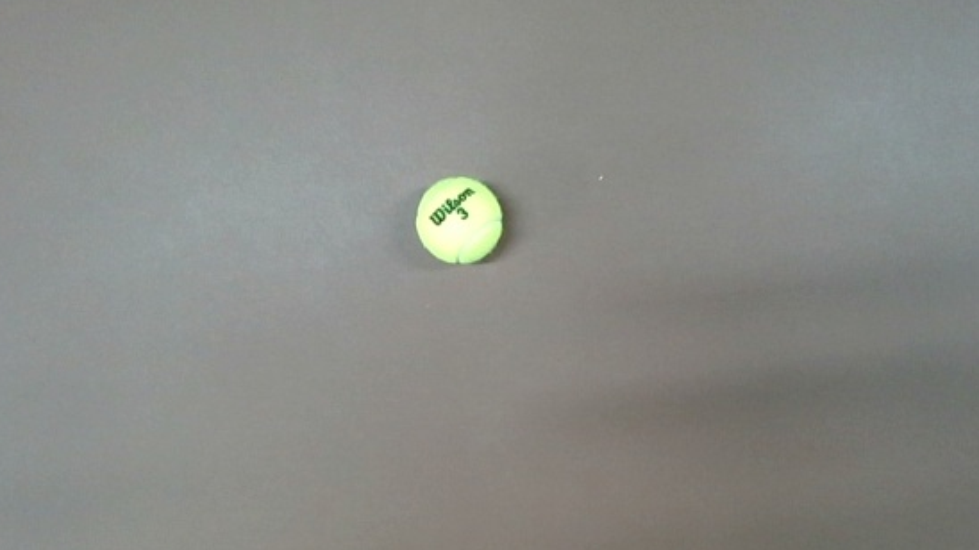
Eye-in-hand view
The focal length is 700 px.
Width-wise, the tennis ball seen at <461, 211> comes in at 7 cm.
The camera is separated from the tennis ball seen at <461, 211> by 53 cm.
